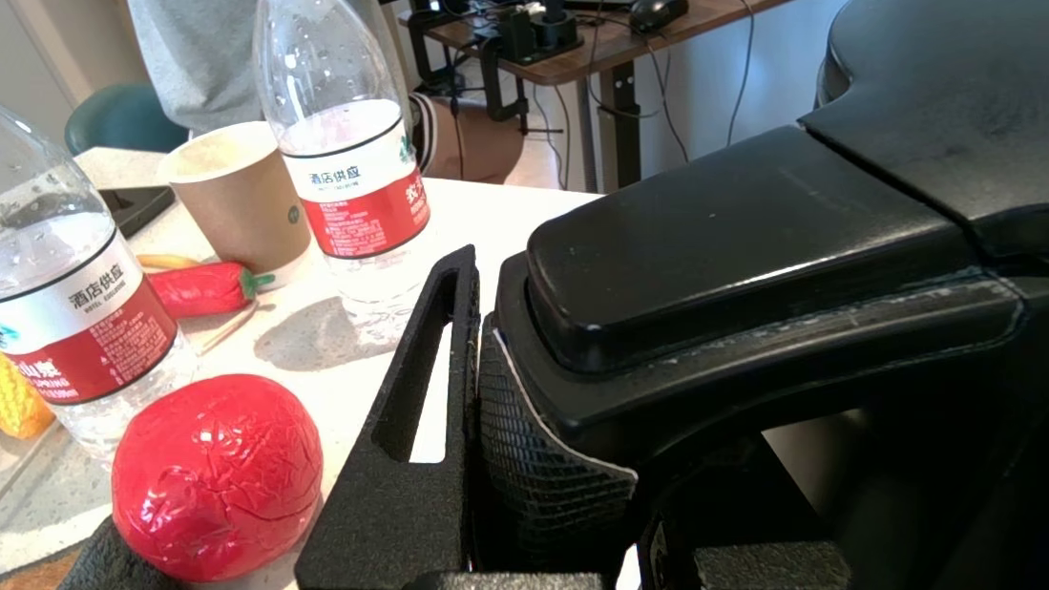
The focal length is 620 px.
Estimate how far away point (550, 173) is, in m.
1.626
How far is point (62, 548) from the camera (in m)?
0.280
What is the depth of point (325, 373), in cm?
34.8
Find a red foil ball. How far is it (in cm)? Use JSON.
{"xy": [216, 476], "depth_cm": 22.3}
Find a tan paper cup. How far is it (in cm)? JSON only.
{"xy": [238, 200], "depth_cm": 37.9}
